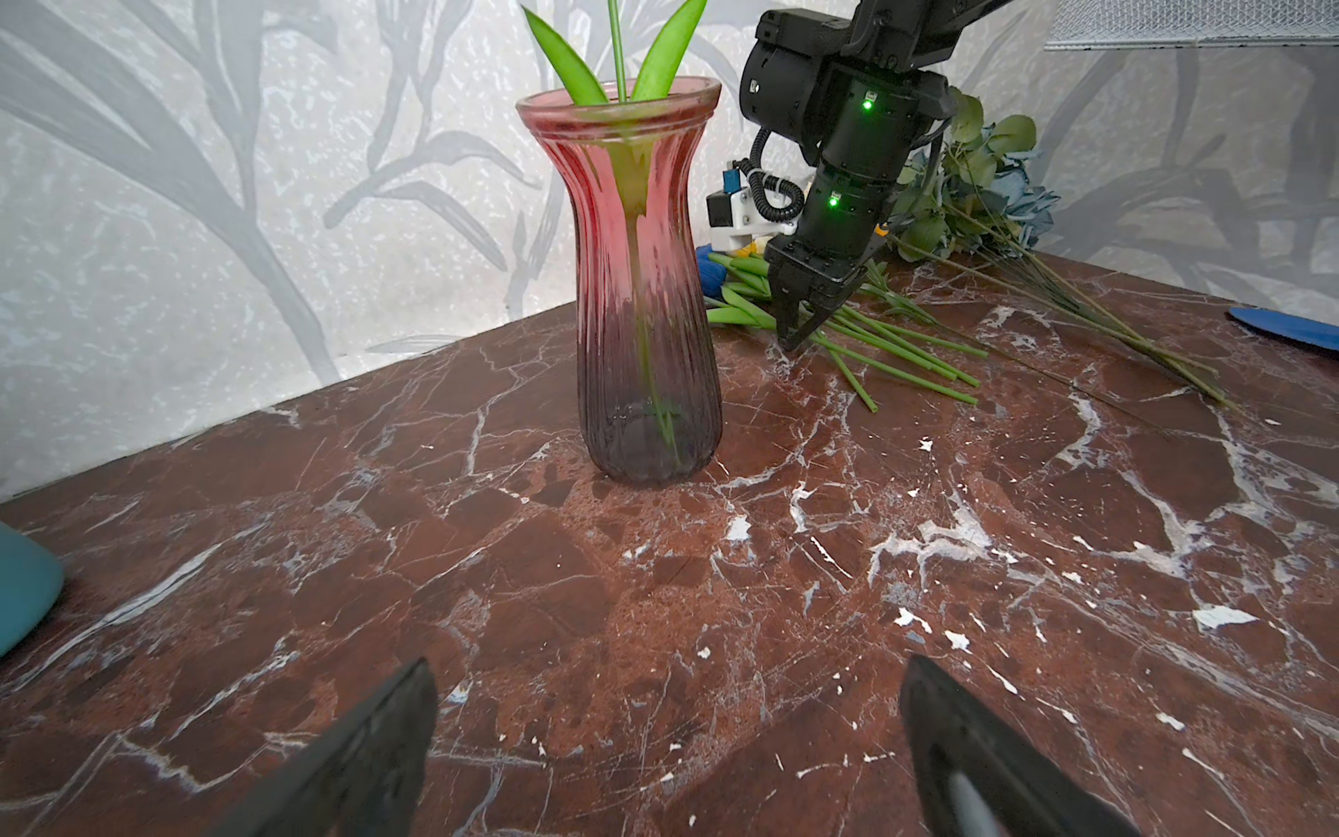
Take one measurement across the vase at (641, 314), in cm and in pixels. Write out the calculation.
Real span ≈ 20.6 cm
Opposite edges: (619, 104), (660, 484)
Span in the image = √((660 − 619)² + (484 − 104)²) = 382 px
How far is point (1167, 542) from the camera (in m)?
0.270
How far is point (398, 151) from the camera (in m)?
0.452
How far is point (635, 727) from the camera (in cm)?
21.9
